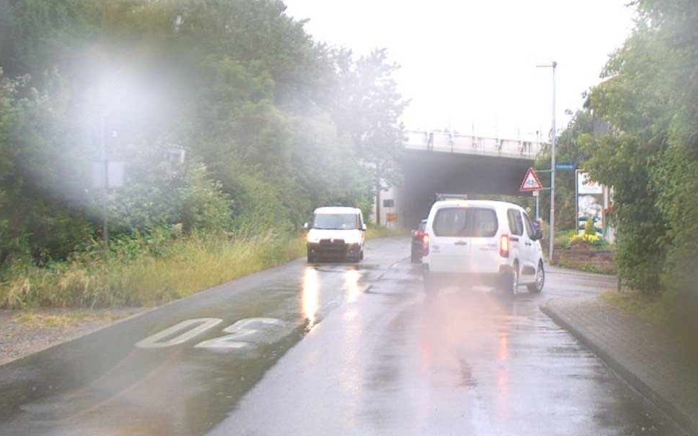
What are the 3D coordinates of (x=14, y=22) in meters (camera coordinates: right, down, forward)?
(-7.91, -4.45, 28.73)

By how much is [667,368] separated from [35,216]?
12.6m

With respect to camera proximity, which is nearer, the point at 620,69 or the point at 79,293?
the point at 620,69

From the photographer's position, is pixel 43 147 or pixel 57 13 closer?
pixel 43 147

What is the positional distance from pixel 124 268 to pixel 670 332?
1007cm

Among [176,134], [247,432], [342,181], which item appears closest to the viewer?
[247,432]

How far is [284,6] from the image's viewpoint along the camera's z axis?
58.7m

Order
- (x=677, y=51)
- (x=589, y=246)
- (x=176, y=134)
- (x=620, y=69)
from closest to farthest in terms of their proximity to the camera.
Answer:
(x=677, y=51), (x=620, y=69), (x=176, y=134), (x=589, y=246)

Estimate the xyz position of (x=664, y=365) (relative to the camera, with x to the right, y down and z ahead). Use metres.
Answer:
(2.98, 1.34, 10.84)

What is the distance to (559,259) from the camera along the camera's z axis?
38129mm

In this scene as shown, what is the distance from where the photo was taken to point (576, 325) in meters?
15.6

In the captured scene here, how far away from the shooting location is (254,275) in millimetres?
30110

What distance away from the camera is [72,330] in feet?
53.6

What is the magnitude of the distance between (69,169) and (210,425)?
41.9ft

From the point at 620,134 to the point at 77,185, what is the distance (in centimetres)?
948

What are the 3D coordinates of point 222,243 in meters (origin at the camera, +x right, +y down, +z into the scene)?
(-3.17, 0.61, 30.06)

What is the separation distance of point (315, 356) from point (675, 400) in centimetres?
482

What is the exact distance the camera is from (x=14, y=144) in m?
19.9

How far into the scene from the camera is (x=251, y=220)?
35869mm

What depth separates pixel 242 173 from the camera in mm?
36792

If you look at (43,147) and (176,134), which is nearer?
(43,147)

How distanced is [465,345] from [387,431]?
1359 cm

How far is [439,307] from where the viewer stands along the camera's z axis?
862 inches
